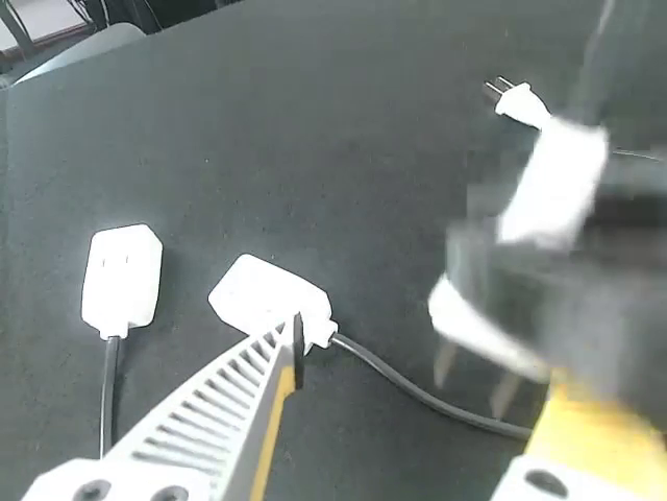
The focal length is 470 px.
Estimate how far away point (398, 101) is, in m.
0.306
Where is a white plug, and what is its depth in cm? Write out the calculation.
Position in the image: (121, 282)
Edges: (116, 335), (127, 226)
Size in pixels = sqrt((127 - 116)^2 + (335 - 226)^2) = 110 px
Actual size ≈ 5.5 cm
Depth = focal length * actual size / size in pixels = 470 * 5.5 / 110 = 23.5 cm
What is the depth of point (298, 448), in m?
0.190
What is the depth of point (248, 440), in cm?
8.6
